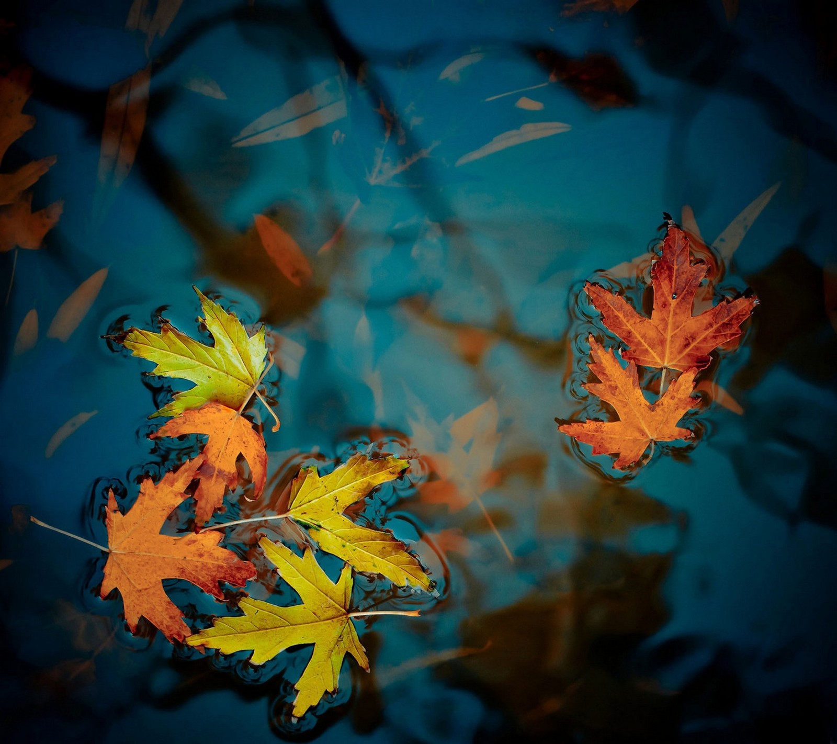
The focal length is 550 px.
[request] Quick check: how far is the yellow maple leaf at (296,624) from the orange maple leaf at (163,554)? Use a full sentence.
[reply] The 3D distance between the yellow maple leaf at (296,624) and the orange maple leaf at (163,554) comes to 7.2 cm.
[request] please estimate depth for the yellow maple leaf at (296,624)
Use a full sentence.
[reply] The depth at the yellow maple leaf at (296,624) is 26.2 cm.
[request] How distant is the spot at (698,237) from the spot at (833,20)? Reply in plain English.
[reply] Straight-line distance, the spot at (833,20) to the spot at (698,237): 13.1 cm.
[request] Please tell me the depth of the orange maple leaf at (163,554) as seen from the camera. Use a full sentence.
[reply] Looking through the camera, the orange maple leaf at (163,554) is about 26.0 cm away.
